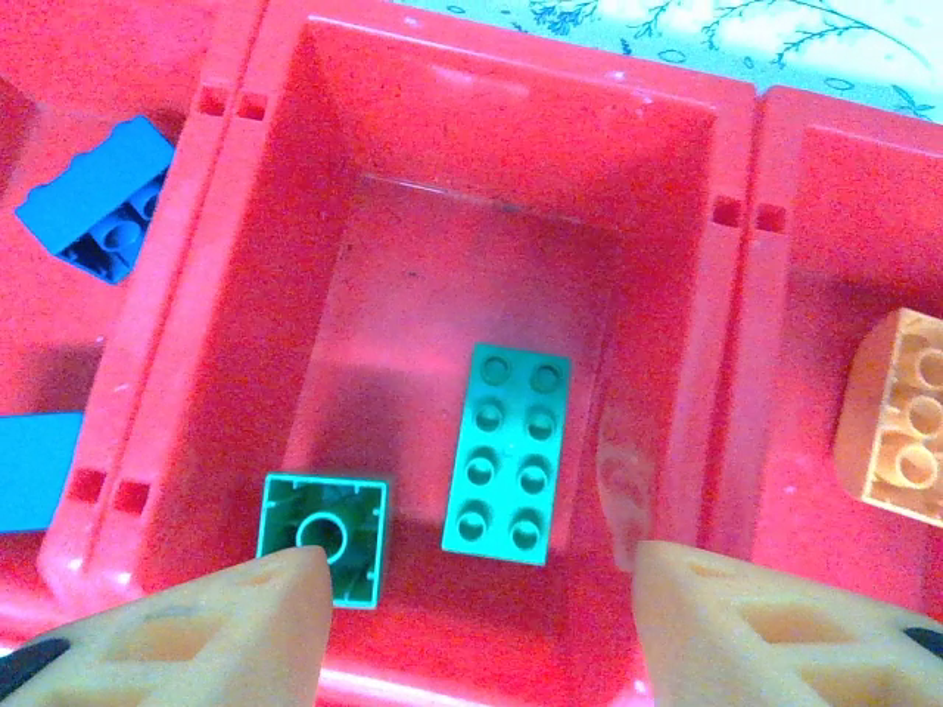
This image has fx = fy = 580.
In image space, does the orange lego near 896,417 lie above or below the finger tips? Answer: Above
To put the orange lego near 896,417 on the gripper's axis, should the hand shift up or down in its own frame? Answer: Down
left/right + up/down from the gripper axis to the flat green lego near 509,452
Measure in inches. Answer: Right by 0.4 in; down by 1.2 in
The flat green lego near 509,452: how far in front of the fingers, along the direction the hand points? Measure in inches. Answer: 3.0 in
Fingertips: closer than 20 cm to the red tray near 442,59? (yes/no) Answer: Yes
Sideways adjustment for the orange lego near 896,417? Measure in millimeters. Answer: Right by 133 mm
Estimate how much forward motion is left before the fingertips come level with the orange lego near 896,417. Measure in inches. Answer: 3.3 in
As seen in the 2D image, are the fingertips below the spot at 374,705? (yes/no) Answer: No
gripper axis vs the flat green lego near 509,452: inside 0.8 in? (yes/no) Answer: No
